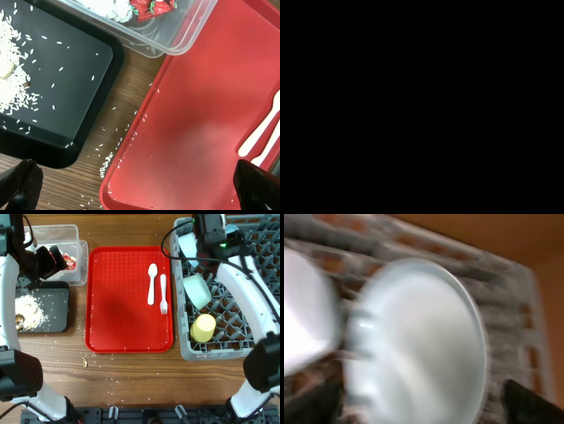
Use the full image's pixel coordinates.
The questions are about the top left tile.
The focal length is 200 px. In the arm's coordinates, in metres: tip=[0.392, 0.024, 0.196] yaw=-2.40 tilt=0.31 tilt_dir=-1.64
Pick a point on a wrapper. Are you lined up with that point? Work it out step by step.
Wrapper: at (150, 0)
Spot straight below the gripper: (105, 90)
Gap right in the picture ~ 0.050 m
Gap up in the picture ~ 0.108 m
Picture right, in the arm's axes = (cos(yaw), sin(yaw)) = (cos(-2.40), sin(-2.40)) = (-0.737, -0.675)
Picture up, in the arm's axes = (-sin(yaw), cos(yaw)) = (0.675, -0.737)
Move = gap right * picture right + gap up * picture up = 0.050 * (-0.737, -0.675) + 0.108 * (0.675, -0.737) = (0.036, -0.113) m
Goal = tip + move = (0.392, 0.024) + (0.036, -0.113) = (0.428, -0.089) m
Length of the move = sqrt(0.036**2 + (-0.113)**2) = 0.119 m
Lined up (within 0.02 m)? 0.119 >= 0.02, so no
